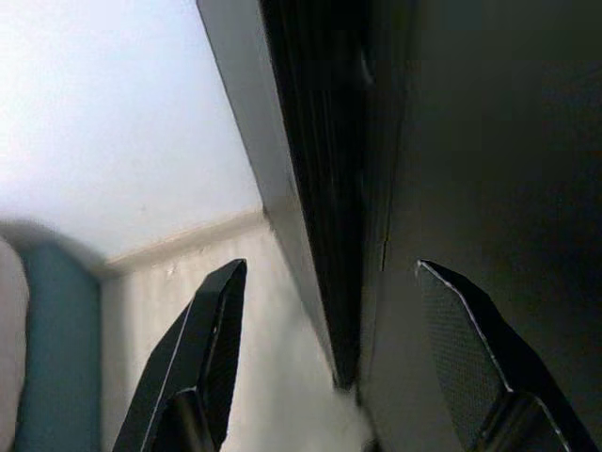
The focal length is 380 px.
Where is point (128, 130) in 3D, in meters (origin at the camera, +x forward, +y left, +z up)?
(0.720, 0.323, 0.172)

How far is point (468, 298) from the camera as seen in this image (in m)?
0.085

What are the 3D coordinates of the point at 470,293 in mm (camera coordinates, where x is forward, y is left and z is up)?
(88, -38, -16)

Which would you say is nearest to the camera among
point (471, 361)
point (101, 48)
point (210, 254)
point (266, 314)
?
point (471, 361)

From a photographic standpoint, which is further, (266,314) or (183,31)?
(266,314)

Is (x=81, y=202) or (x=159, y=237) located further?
(x=159, y=237)

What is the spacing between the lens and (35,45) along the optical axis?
57.4 cm

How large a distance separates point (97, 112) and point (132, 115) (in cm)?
5.6

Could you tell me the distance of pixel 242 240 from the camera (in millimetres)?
1013

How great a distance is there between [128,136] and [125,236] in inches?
11.27

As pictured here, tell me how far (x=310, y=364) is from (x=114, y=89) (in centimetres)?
63.0

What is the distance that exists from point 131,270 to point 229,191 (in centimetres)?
34.8

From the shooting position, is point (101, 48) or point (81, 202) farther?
point (81, 202)

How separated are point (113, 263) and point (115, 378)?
270 millimetres

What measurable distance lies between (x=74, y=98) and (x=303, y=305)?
0.589 m

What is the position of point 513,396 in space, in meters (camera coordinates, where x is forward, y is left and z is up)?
(0.067, -0.036, -0.030)

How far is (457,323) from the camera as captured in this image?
3.42 inches

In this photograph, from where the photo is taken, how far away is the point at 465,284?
0.300 feet

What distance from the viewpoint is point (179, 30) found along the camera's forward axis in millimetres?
617

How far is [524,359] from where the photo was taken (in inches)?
2.83

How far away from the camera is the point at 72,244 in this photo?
885mm

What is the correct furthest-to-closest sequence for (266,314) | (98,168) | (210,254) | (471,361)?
(210,254) → (266,314) → (98,168) → (471,361)

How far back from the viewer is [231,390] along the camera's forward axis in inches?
3.37
